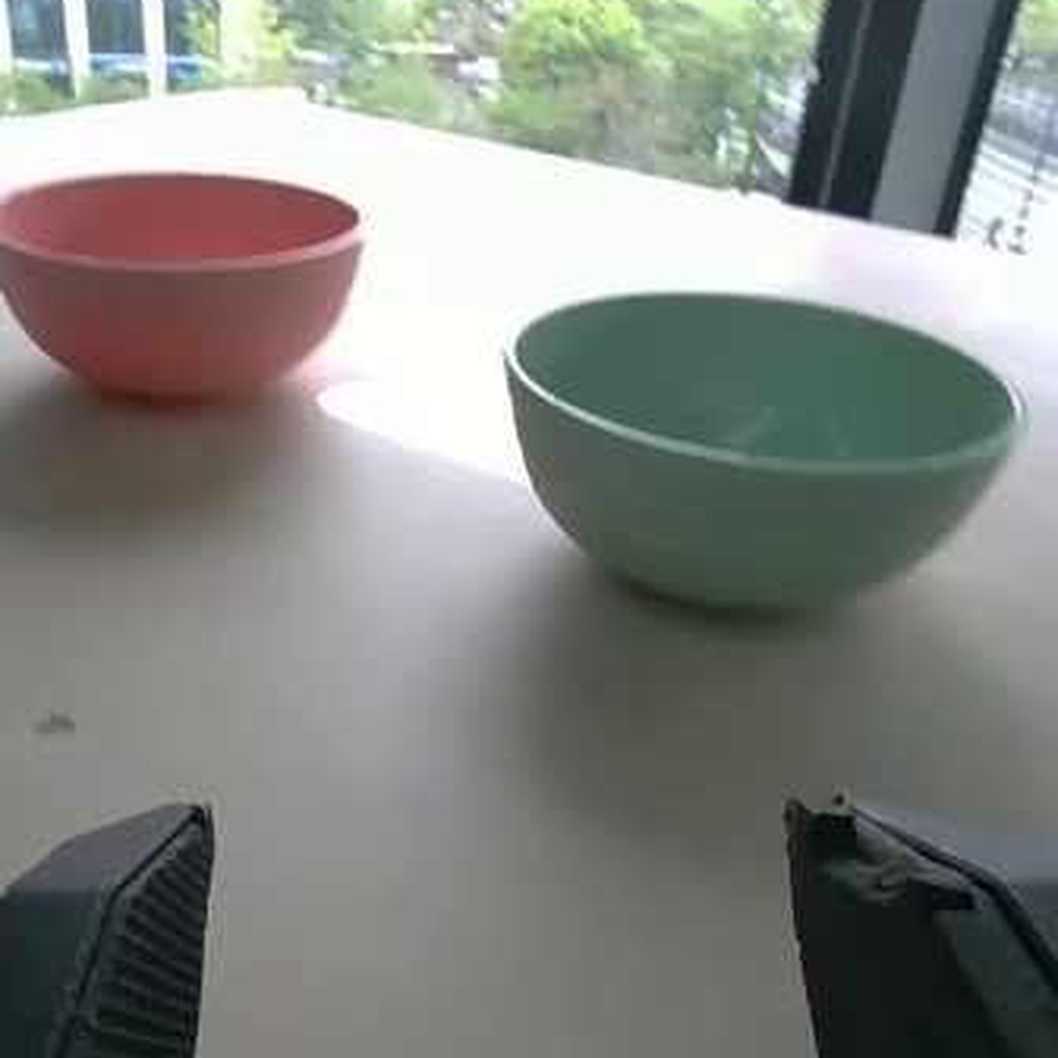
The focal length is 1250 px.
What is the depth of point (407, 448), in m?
0.440
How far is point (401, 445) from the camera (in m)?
0.440
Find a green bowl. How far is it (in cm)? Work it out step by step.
Pixel: (688, 458)
Opposite edges: (522, 438), (996, 467)
Size in pixels = √((996 − 522)² + (467 − 438)²) = 475 px
True size ≈ 11.3 cm
Depth = focal length × true size ÷ size in pixels = 1250 × 11.3 ÷ 475 = 29.7 cm
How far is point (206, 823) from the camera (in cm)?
10.1
